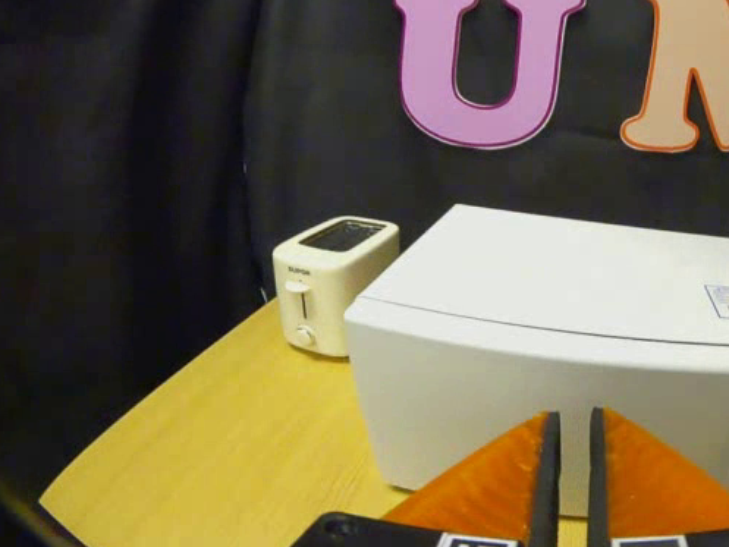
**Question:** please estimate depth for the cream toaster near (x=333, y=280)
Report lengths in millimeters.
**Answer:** 599 mm

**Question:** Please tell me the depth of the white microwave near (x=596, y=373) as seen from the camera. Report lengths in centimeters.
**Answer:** 24.0 cm

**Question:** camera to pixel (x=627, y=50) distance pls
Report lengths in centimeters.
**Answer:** 48.3 cm

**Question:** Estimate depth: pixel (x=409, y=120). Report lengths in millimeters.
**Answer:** 730 mm

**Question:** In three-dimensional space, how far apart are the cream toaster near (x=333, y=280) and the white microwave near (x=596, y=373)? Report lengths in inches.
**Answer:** 15.7 in

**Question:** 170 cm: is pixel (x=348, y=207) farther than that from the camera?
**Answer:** no

